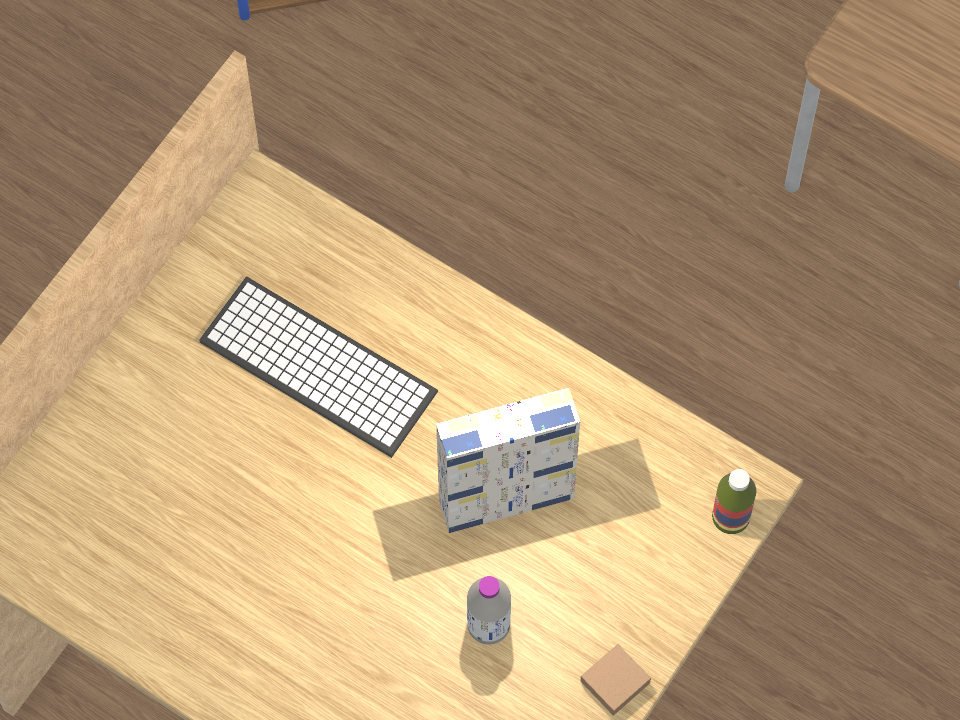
the point at (289, 321) z distance from camera: 15.3 feet.
closer to camera (the point at (710, 186) vs the bottle at (488, 610)): The bottle at (488, 610).
the box at (507, 460) distance from lens: 14.2 feet.
